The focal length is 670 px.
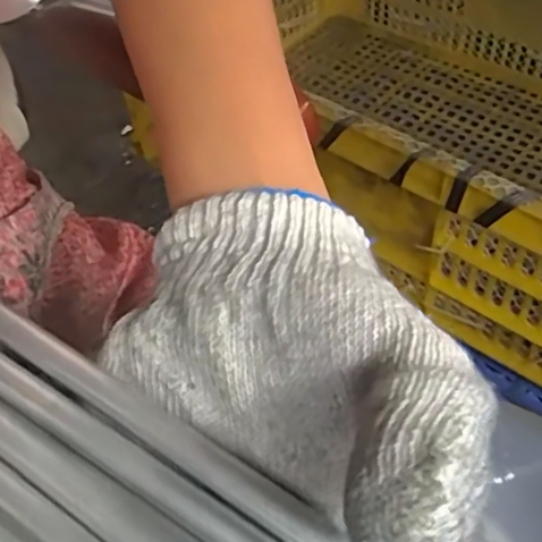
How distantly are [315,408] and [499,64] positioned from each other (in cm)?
78.2

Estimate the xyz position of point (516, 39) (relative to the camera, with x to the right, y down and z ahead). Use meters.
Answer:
(0.302, -0.286, 0.791)

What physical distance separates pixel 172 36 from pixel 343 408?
0.541 feet

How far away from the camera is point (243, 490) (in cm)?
16.0

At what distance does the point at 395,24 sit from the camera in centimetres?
89.9

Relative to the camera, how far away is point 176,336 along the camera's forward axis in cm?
17.9

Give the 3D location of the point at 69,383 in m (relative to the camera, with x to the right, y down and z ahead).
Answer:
(-0.052, 0.028, 0.177)

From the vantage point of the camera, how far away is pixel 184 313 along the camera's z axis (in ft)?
0.590

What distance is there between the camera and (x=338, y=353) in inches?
6.09

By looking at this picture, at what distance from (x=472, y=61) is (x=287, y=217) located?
2.448 feet

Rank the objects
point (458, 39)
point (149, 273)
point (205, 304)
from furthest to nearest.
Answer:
point (458, 39)
point (149, 273)
point (205, 304)

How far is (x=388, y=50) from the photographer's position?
0.881 metres

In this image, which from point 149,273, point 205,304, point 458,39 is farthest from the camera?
point 458,39

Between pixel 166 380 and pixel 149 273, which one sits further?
pixel 149 273

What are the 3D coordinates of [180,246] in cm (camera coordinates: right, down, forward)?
(-2.7, -0.8, 20.1)

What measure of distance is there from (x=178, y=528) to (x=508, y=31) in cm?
79.0

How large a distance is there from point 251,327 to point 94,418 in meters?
0.045

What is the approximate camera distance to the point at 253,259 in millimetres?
185

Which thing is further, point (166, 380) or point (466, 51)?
point (466, 51)

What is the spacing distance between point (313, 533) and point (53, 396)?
0.241ft

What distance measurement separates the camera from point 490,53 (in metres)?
0.828

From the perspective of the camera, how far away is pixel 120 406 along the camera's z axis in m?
0.173
